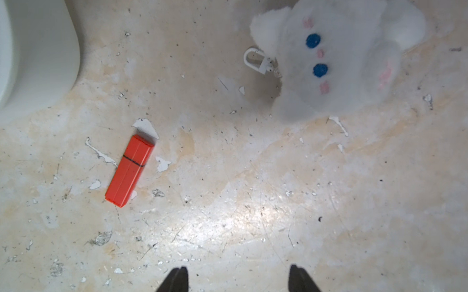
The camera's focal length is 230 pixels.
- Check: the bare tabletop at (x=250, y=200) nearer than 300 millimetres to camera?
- yes
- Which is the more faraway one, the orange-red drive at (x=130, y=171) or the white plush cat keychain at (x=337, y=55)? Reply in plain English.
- From the camera's viewpoint, the farther of the orange-red drive at (x=130, y=171) and the white plush cat keychain at (x=337, y=55) is the orange-red drive.
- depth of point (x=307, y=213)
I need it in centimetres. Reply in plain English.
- Seen from the camera, point (x=307, y=213) lies at a depth of 18.3 centimetres.
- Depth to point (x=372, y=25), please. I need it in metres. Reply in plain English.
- In this image, the depth of point (x=372, y=25) is roughly 0.120 metres.
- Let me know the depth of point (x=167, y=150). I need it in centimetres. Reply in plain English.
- Point (x=167, y=150) lies at roughly 17.5 centimetres from the camera.
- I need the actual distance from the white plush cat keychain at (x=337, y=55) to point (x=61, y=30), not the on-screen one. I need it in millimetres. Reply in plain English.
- Between the white plush cat keychain at (x=337, y=55) and point (x=61, y=30), the distance is 160 millimetres.
